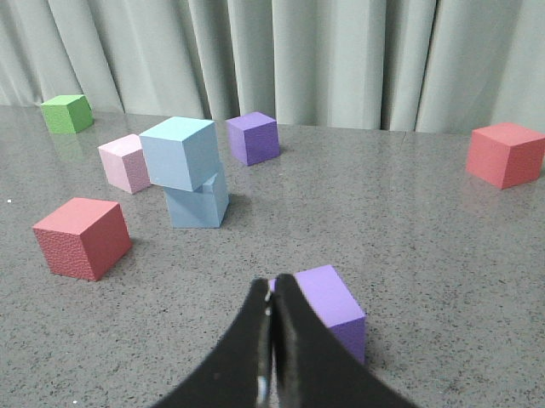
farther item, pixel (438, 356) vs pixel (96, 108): Pixel (96, 108)
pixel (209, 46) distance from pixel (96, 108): 32.8 centimeters
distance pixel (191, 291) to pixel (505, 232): 33.8 centimeters
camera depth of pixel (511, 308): 36.2 centimeters
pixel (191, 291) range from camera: 41.3 centimeters
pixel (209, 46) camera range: 79.6 centimeters
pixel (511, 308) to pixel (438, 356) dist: 8.8 centimeters
